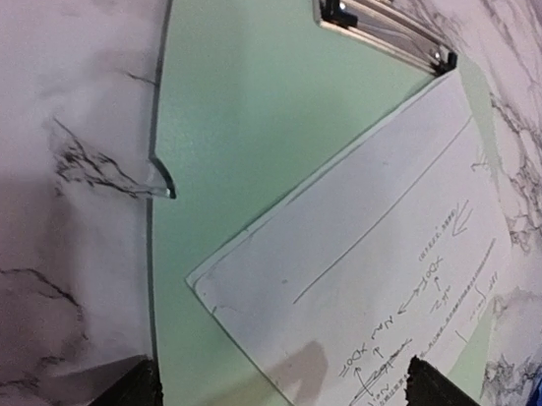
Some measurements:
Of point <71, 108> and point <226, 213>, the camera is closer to point <71, 108>.
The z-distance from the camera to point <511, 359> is 222 mm.
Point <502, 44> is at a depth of 237 mm.
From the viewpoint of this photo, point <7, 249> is 77 mm away.
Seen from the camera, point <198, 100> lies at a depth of 107 mm.
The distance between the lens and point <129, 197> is 96 mm.
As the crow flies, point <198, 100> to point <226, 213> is 39 mm.
